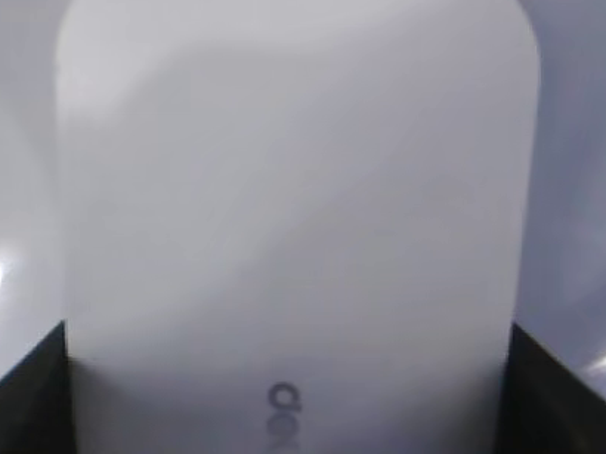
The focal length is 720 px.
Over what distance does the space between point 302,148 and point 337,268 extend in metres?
0.017

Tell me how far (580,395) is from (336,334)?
3.1cm

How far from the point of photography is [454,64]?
91 millimetres

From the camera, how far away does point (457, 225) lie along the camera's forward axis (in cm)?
9.6

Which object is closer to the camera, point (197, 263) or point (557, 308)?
point (197, 263)

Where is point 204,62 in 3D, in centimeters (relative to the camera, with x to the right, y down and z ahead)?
(-1.2, -2.0, 8.9)

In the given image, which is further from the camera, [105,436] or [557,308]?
[557,308]

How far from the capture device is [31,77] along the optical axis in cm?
12.9

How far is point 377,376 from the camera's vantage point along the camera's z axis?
0.325 ft

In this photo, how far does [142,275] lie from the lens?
9.6cm

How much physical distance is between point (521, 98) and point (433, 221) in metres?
0.019

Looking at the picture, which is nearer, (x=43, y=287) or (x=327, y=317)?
(x=327, y=317)

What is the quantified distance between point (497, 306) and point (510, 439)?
0.017m

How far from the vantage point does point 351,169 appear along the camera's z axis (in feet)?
0.306

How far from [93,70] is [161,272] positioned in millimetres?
27

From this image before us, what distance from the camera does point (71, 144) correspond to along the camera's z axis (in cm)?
9.2

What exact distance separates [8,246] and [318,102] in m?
0.081

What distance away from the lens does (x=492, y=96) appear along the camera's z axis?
9.2cm

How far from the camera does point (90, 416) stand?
0.102 m

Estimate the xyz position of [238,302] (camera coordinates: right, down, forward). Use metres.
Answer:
(-0.009, 0.010, 0.096)

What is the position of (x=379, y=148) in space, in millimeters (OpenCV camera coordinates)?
(10, -10, 93)
